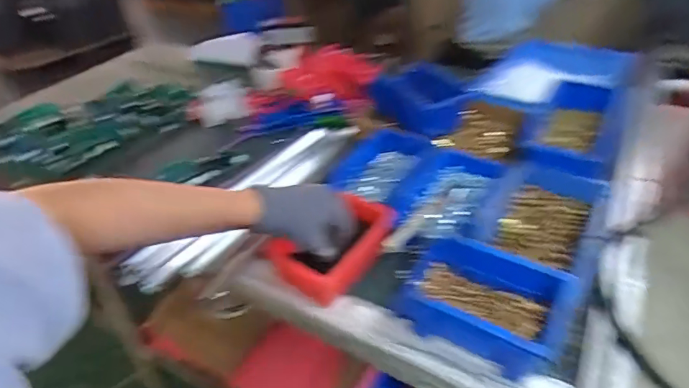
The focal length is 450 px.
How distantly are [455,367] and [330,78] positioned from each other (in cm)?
62.1

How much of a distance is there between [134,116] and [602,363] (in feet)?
3.357

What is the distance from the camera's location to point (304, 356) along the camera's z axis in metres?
0.856

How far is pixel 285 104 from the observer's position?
2.833 ft

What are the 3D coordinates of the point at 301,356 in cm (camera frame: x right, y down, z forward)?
(-8.2, 31.1, 85.6)

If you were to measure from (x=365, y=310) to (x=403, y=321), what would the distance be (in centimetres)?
4.6

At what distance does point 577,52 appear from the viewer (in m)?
0.917

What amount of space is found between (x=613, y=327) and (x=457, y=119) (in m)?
0.375

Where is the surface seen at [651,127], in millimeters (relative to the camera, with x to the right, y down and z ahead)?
(593, -128, 872)

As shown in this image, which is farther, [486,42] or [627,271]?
[486,42]

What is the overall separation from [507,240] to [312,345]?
0.458 m

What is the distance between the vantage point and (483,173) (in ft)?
2.096

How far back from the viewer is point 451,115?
2.408ft

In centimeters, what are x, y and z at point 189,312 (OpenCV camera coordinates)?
(-32.7, 25.0, 94.2)

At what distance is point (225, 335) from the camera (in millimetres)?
917

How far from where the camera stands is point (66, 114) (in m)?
1.035

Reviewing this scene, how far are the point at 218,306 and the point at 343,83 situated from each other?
52.8 cm

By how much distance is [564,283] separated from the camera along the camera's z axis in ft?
1.468

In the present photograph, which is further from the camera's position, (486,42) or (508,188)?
(486,42)

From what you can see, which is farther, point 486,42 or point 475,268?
point 486,42

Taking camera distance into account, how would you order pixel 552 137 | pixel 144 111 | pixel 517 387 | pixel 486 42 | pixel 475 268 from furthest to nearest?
pixel 486 42 → pixel 144 111 → pixel 552 137 → pixel 475 268 → pixel 517 387

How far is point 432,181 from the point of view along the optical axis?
64.3cm

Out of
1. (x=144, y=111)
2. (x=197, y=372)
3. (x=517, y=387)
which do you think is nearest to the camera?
(x=517, y=387)
